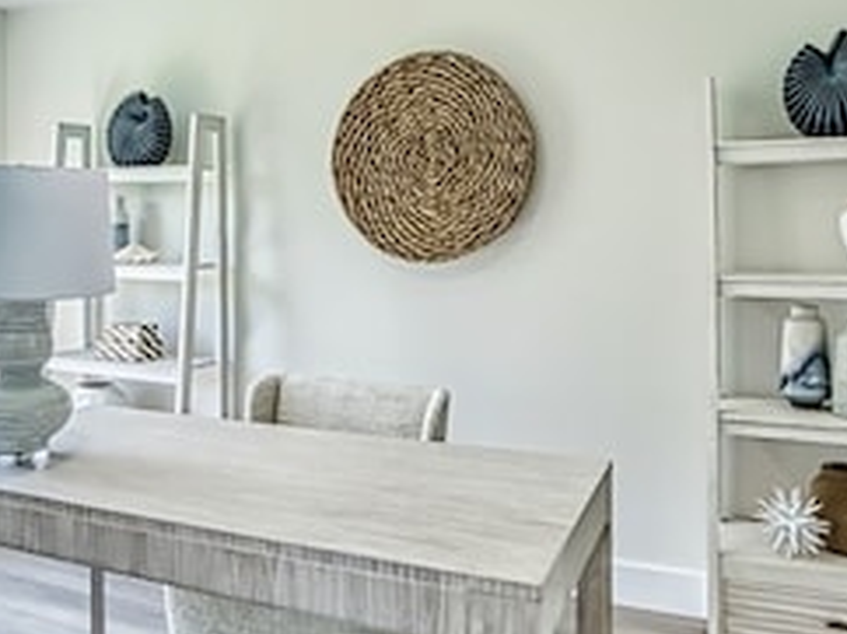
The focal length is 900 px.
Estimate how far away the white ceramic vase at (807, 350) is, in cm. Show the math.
Edge pixels: (804, 304), (804, 409)
Physical span: about 30.5 cm
Span in the image = 409 - 304 = 105 px
Distance from the camera = focal length * physical span / span in the image = 900 * 30.5 / 105 = 261.4 cm
